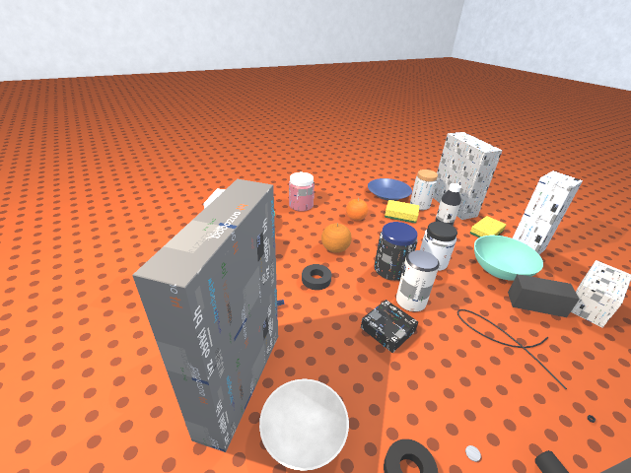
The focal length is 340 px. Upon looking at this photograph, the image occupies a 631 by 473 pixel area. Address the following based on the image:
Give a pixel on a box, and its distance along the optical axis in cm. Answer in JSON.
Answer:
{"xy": [388, 325], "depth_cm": 65.7}

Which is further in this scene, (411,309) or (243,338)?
(411,309)

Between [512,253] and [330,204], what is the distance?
52.9 cm

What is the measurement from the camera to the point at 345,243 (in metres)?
0.85

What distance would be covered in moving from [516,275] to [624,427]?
1.039 feet

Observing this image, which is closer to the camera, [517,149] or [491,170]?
[491,170]

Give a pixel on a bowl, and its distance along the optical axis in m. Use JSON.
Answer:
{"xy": [507, 257], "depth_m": 0.885}

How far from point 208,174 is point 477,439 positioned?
1.09 m

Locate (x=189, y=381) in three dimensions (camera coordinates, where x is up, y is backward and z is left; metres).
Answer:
(-0.171, -0.400, 0.148)

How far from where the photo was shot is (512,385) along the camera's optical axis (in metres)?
0.60

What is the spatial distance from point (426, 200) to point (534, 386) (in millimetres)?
598

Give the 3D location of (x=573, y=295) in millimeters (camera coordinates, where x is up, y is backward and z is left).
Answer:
(-123, -710, -539)

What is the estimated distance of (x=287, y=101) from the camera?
2.13 metres

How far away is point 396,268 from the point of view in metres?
0.78

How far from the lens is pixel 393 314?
2.233 feet

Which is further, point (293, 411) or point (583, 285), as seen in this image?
point (583, 285)

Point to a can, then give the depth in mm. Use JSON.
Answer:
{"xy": [417, 280], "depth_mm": 676}

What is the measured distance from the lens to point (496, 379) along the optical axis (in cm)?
60.6

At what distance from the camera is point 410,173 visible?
1.31 m

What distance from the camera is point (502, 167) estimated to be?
140.8cm
